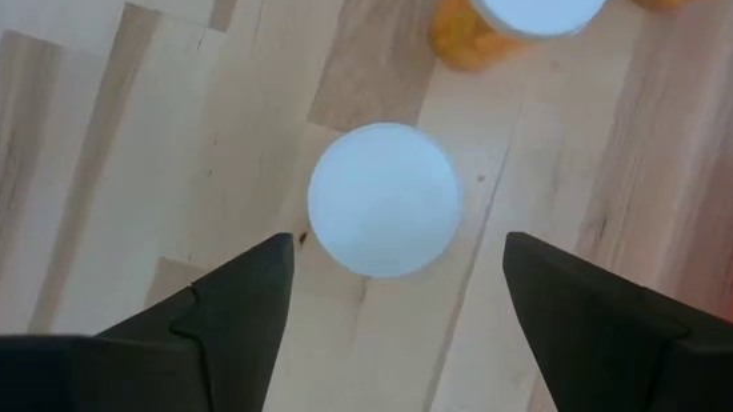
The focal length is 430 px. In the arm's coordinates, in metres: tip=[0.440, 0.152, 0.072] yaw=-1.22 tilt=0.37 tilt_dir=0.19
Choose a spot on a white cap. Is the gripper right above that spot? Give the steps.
White cap: at (385, 191)
Spot straight below the gripper: (392, 239)
Offset right in the image ≈ -0.002 m
Offset up in the image ≈ 0.014 m
Image right, in the arm's axes = (cos(yaw), sin(yaw)) = (cos(-1.22), sin(-1.22)) = (0.344, -0.939)
Image up, in the arm's axes = (-sin(yaw), cos(yaw)) = (0.939, 0.344)
Move = offset right · image right + offset up · image up = -0.002 · (0.344, -0.939) + 0.014 · (0.939, 0.344) = (0.012, 0.007) m
Target = tip + move = (0.440, 0.152) + (0.012, 0.007) = (0.452, 0.159) m
Length of the move = √(0.012² + 0.007²) = 0.014 m
Lined up (within 0.02 m)? 0.014 < 0.02, so yes
